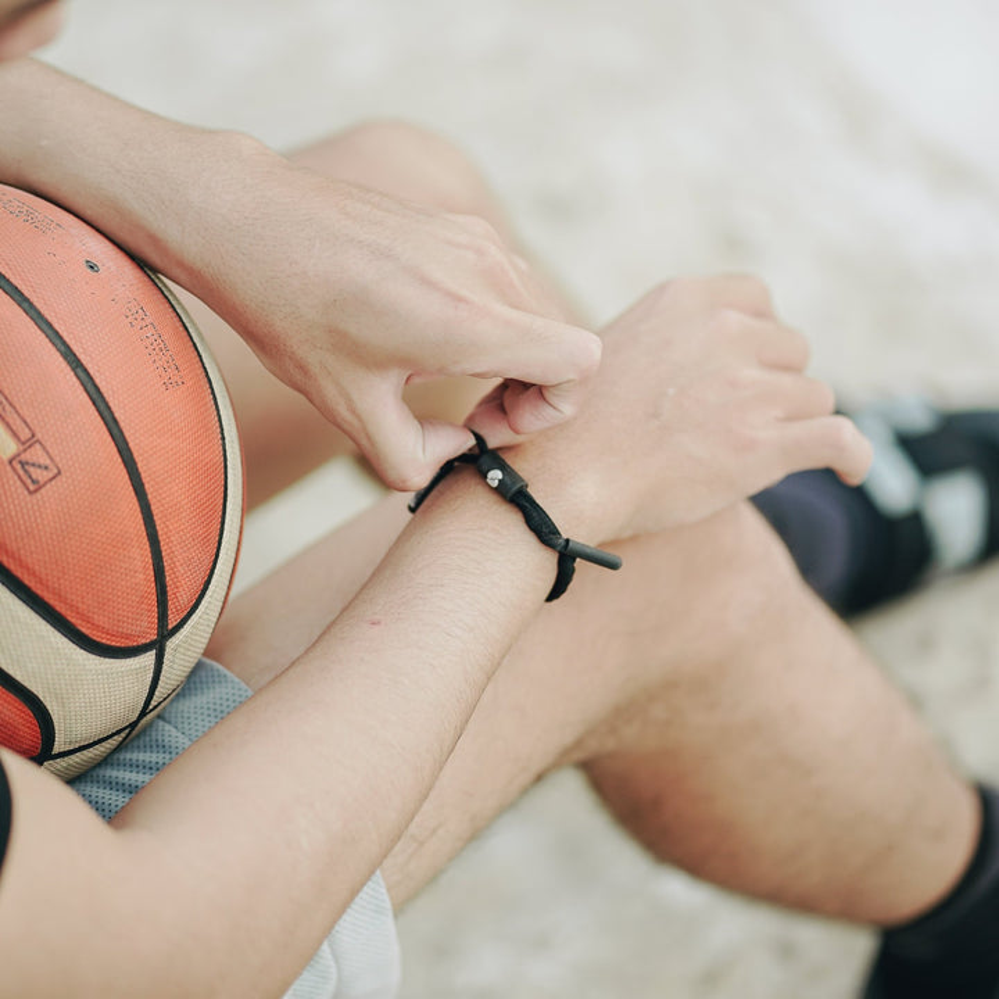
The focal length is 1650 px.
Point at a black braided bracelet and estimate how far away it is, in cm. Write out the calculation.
Position in the image: (526, 508)
Endpoints: (451, 458), (620, 566)
Span in pixels = sqrt((620 - 451)^2 + (566 - 458)^2) = 201 px
True span ≈ 7.5 cm
Distance from the camera = focal length * true span / span in pixels = 1650 * 7.5 / 201 = 61.6 cm
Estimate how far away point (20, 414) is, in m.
0.52
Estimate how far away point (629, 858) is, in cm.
89.2
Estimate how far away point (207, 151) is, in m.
0.61
